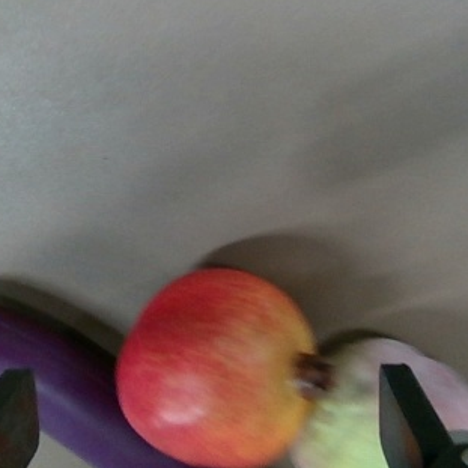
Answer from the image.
> Which border of the image, right or left, is farther from the pale yellow-green fruit at (339, 461)?
A: left B: right
A
> The pale yellow-green fruit at (339, 461) gets reached by a sideways scan starting at the image centre if the scan goes which way, right or left?
A: left B: right
B
